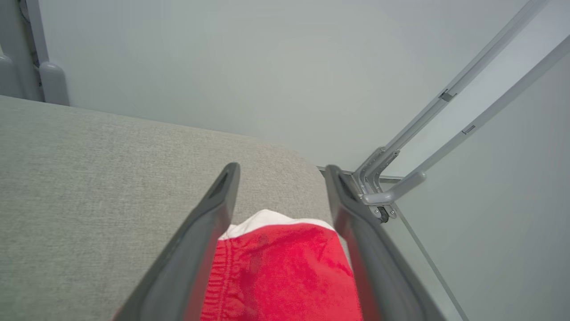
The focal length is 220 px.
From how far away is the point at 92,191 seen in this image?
0.174 meters

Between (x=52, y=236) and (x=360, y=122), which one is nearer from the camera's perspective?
(x=52, y=236)

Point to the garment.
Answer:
(285, 267)

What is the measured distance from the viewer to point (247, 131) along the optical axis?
633 mm

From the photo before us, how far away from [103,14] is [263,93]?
0.341m

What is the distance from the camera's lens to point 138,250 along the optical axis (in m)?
0.160

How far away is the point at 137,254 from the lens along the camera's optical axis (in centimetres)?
15.8

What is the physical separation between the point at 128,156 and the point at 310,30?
0.440 m

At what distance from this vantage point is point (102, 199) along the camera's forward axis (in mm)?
173

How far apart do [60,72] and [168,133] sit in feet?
1.216

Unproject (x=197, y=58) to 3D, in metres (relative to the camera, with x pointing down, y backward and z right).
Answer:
(-0.212, -0.465, -0.186)

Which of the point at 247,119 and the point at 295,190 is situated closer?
the point at 295,190

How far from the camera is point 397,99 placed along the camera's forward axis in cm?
67.8

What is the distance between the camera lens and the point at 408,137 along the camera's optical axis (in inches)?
30.87

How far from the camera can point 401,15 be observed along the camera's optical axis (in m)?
0.494

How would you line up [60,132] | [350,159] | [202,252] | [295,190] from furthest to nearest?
[350,159] → [295,190] → [60,132] → [202,252]

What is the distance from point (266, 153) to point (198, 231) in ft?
0.837

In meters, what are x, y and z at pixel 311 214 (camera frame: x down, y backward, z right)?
(0.071, -0.277, 0.034)

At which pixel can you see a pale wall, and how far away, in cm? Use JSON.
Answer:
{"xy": [222, 53], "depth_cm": 47.0}
